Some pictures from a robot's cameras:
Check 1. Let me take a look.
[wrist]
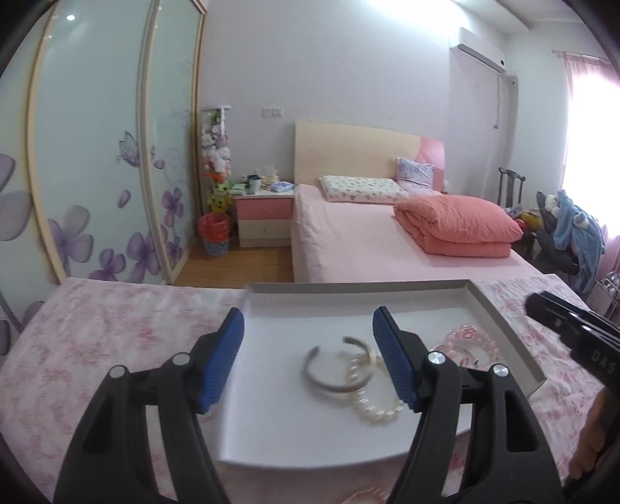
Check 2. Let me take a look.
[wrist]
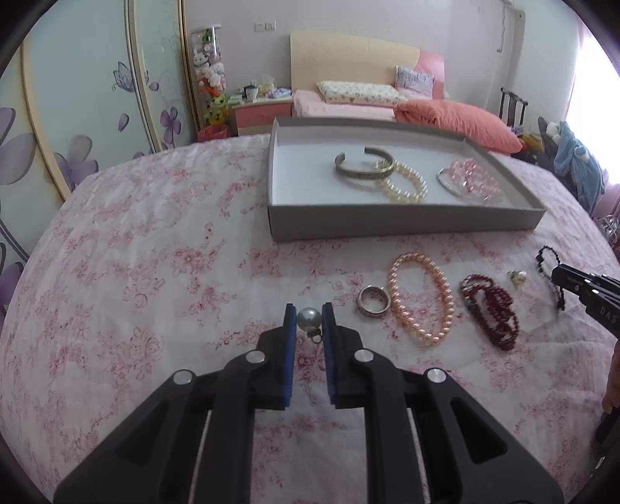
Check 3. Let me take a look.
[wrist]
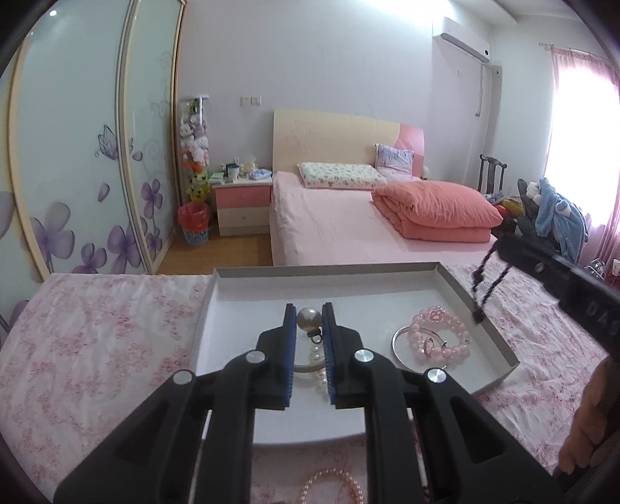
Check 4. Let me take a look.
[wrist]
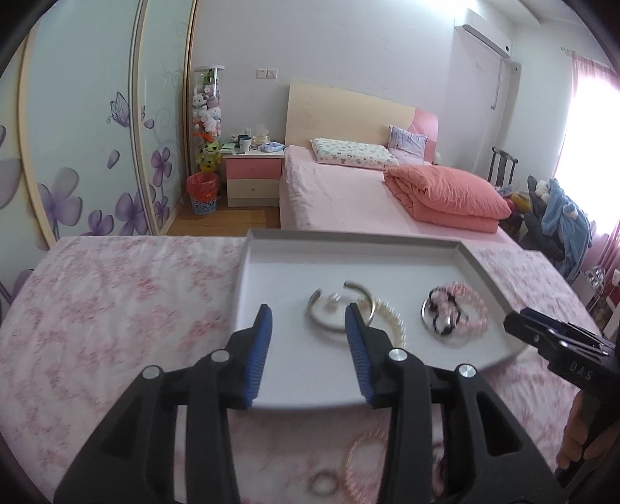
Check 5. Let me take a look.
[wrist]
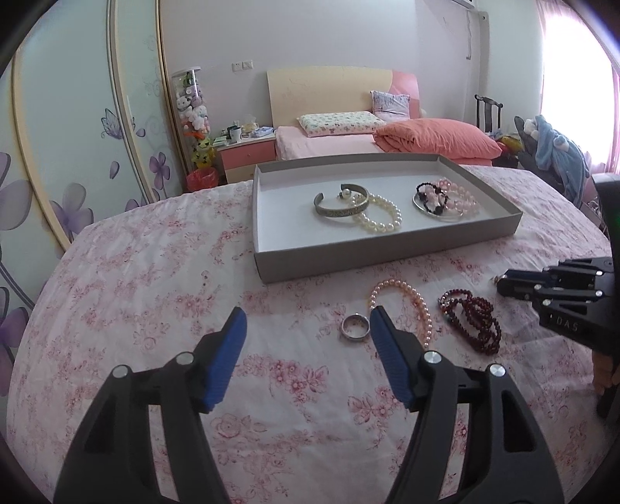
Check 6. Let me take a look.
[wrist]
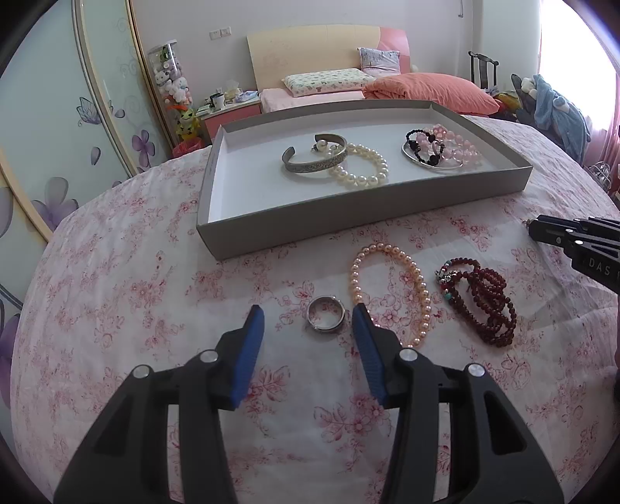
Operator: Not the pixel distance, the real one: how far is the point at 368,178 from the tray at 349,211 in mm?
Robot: 58 mm
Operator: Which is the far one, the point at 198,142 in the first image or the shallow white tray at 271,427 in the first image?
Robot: The point at 198,142 in the first image
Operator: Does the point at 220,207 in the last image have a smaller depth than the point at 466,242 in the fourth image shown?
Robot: Yes
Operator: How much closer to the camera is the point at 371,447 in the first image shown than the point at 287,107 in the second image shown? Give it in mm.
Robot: 1422 mm
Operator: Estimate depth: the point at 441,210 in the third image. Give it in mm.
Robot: 1048 mm
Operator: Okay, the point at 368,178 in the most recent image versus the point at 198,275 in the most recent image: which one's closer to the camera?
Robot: The point at 198,275 in the most recent image
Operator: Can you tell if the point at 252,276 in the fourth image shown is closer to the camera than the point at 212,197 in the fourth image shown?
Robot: Yes
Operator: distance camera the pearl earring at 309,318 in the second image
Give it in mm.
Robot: 118 mm
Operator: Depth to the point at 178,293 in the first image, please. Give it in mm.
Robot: 301 mm
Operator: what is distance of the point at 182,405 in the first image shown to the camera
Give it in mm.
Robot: 47 mm
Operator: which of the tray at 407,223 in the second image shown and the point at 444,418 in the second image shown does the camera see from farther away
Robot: The tray at 407,223 in the second image shown
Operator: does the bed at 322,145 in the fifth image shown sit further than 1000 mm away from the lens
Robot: Yes
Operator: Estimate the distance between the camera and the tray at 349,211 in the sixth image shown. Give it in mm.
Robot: 153 mm
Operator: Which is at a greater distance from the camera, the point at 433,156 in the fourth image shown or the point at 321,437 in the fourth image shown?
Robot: The point at 433,156 in the fourth image shown
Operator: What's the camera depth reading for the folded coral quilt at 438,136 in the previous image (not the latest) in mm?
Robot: 1013 mm
